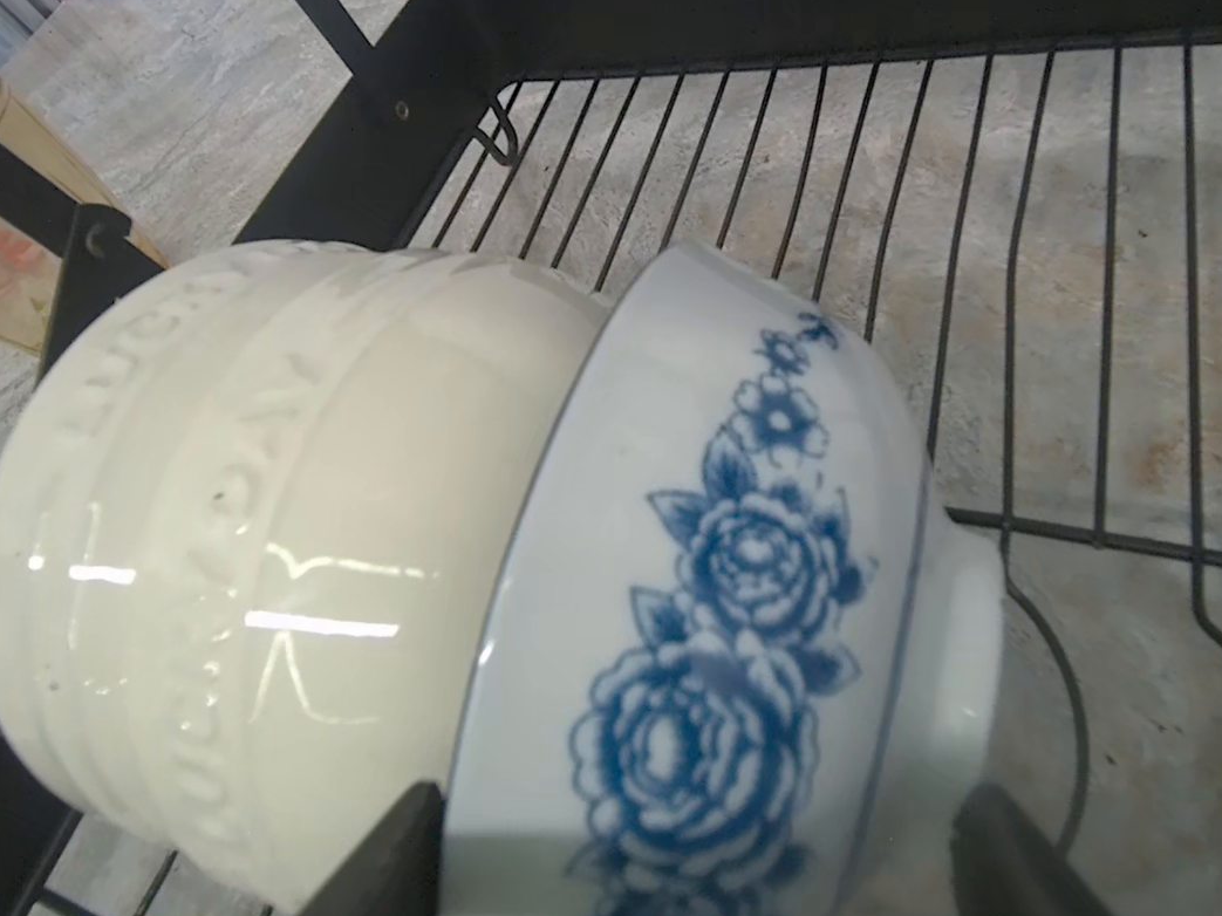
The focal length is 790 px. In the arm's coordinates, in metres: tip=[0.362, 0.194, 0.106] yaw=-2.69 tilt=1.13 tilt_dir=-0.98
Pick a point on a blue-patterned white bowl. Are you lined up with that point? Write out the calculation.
Blue-patterned white bowl: at (736, 663)
Spot straight below the gripper: (693, 828)
Gap right in the image ≈ 0.012 m
Gap up in the image ≈ 0.010 m
Image right, in the arm's axes = (cos(yaw), sin(yaw)) = (cos(-2.69), sin(-2.69)) = (-0.900, -0.436)
Image up, in the arm's axes = (-sin(yaw), cos(yaw)) = (0.436, -0.900)
Move = gap right × image right + gap up × image up = 0.012 × (-0.900, -0.436) + 0.010 × (0.436, -0.900) = (-0.006, -0.014) m
Target = tip + move = (0.362, 0.194) + (-0.006, -0.014) = (0.356, 0.180) m
Length of the move = √((-0.006)² + (-0.014)²) = 0.015 m
Lined up (within 0.02 m)? 0.015 < 0.02, so yes
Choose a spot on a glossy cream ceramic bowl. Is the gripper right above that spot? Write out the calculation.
Glossy cream ceramic bowl: at (267, 463)
Spot straight below the gripper: (693, 828)
Gap right in the image ≈ -0.046 m
Gap up in the image ≈ 0.036 m
Image right, in the arm's axes = (cos(yaw), sin(yaw)) = (cos(-2.69), sin(-2.69)) = (-0.900, -0.436)
Image up, in the arm's axes = (-sin(yaw), cos(yaw)) = (0.436, -0.900)
Move = gap right × image right + gap up × image up = -0.046 × (-0.900, -0.436) + 0.036 × (0.436, -0.900) = (0.057, -0.012) m
Target = tip + move = (0.362, 0.194) + (0.057, -0.012) = (0.419, 0.182) m
Length of the move = √(0.057² + (-0.012)²) = 0.058 m
Lined up (within 0.02 m)? 0.058 ≥ 0.02, so no
